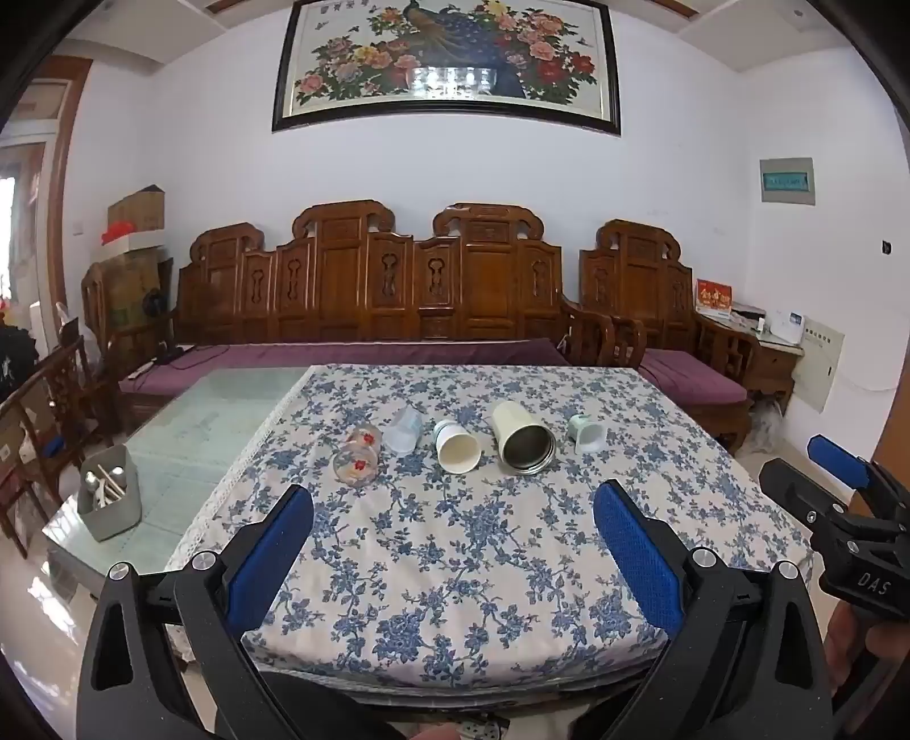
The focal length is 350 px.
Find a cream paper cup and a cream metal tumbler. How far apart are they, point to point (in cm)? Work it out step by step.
Cream paper cup: pixel (456, 447), depth ≈ 54.9 cm
Cream metal tumbler: pixel (522, 439), depth ≈ 54.8 cm
Gap across the image ≈ 10.5 cm
Depth gap = 54.9 − 54.8 = 0.1 cm
Distance = √(gap across the image² + depth gap²) = √(10.5² + 0.1²) = 10.5 cm
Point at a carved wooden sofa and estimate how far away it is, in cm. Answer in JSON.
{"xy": [370, 296], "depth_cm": 158.2}
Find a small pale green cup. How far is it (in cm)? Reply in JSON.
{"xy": [586, 434], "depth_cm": 60.6}
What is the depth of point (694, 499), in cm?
46.8
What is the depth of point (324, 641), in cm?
27.4
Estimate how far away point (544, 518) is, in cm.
46.1
